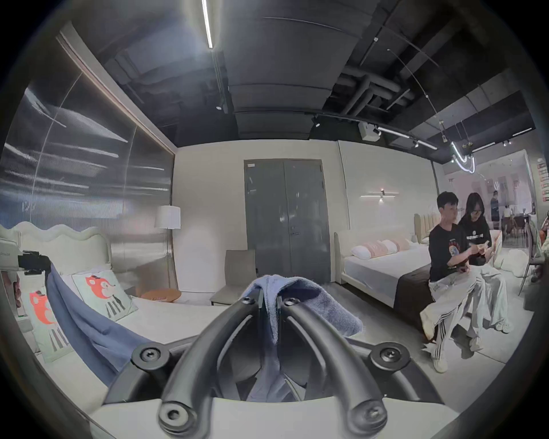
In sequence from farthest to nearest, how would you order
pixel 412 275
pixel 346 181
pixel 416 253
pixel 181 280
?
1. pixel 346 181
2. pixel 181 280
3. pixel 416 253
4. pixel 412 275

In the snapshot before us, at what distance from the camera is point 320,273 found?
2.76 m

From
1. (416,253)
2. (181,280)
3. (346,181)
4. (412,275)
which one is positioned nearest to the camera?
(412,275)

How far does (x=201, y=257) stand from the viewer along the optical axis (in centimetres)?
255.3

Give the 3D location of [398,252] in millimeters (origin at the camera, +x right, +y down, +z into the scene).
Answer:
(2107, 543, 2223)

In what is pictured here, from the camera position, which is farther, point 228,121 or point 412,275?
point 228,121

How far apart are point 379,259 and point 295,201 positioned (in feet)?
5.48

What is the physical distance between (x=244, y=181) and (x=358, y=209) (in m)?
2.19

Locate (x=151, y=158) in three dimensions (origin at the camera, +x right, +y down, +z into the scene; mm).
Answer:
(-1885, -956, 1918)

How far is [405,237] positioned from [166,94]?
5.48 m

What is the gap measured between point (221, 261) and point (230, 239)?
407mm

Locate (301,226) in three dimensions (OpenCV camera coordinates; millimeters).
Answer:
(469, 100, 2774)

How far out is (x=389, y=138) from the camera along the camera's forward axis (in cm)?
301.2

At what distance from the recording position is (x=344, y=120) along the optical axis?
9.914 ft

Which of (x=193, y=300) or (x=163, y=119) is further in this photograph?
(x=163, y=119)

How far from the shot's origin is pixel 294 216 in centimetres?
277.2

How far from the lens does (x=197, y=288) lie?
249.8 cm

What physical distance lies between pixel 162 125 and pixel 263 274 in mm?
3877

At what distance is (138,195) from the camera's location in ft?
5.41

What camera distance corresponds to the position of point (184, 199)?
2.60 meters

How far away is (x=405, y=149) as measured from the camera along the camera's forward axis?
321.5 centimetres

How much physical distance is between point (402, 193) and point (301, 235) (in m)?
2.67

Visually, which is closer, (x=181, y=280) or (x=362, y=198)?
(x=181, y=280)
